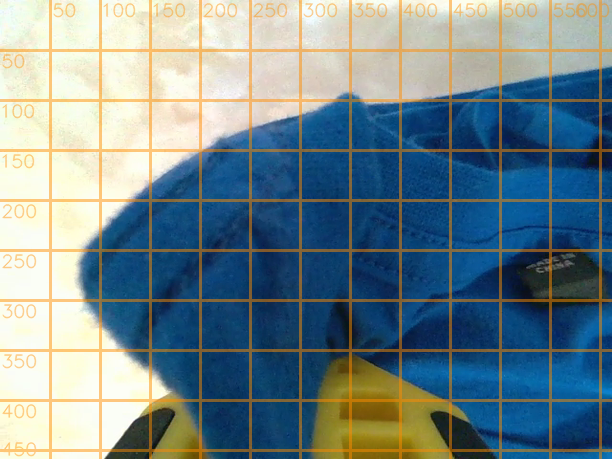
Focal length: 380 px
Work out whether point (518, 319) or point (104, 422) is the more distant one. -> Point (104, 422).
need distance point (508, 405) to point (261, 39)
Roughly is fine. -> 14 cm.
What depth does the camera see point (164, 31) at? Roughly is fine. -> 14 cm.
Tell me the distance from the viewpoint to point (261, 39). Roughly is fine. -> 13 cm.
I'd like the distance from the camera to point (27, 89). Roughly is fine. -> 15 cm.
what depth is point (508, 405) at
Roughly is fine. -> 11 cm.
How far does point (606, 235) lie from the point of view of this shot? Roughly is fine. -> 10 cm.
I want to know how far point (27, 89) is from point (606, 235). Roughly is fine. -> 21 cm.
